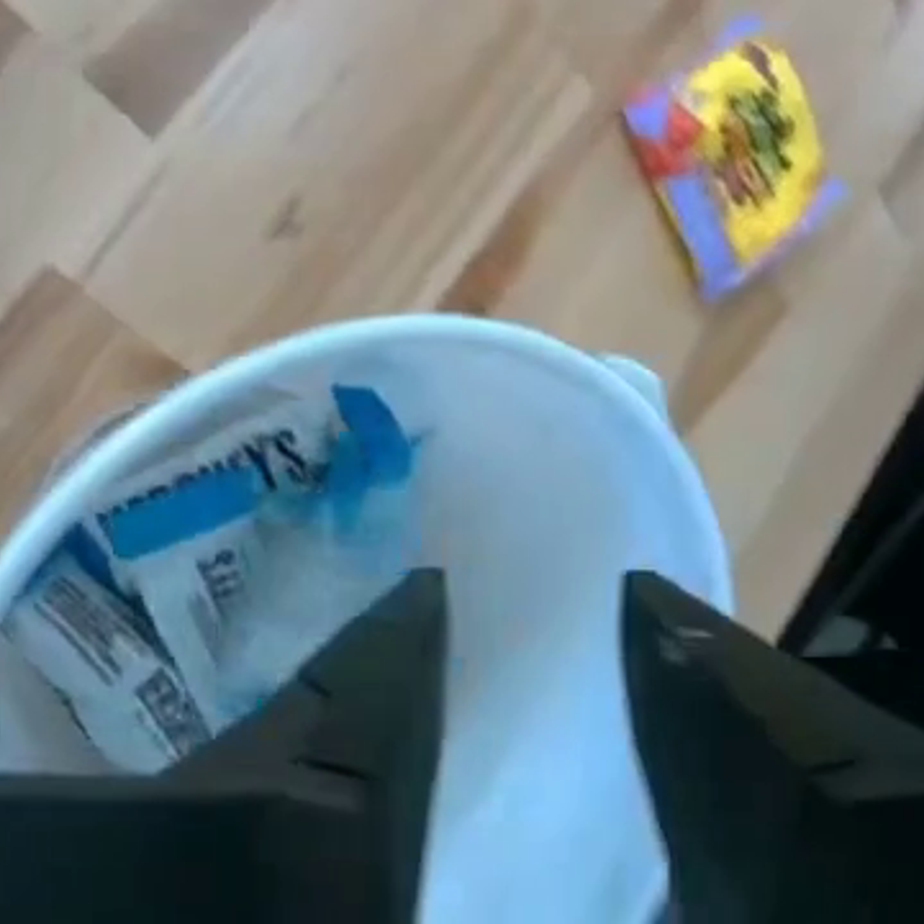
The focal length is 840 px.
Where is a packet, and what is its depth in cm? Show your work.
Pixel: (722, 124)
Endpoints: (695, 68), (780, 250)
Span in the image = sqrt((780 - 695)^2 + (250 - 68)^2) = 201 px
Actual span ≈ 7.4 cm
Distance from the camera = focal length * actual span / span in the image = 840 * 7.4 / 201 = 30.9 cm
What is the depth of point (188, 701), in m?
0.207
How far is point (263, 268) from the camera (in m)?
0.223
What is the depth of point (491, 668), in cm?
21.4
